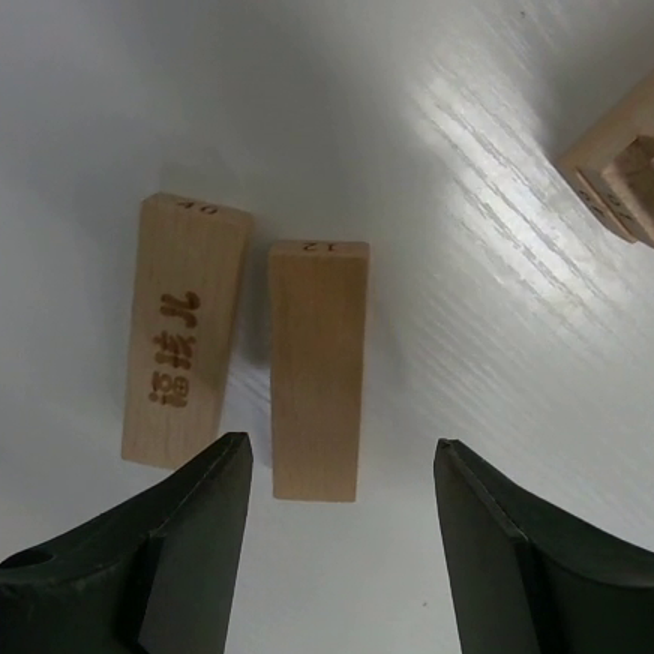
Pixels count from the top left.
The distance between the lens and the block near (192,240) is 142 millimetres.
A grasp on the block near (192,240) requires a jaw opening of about 26 millimetres.
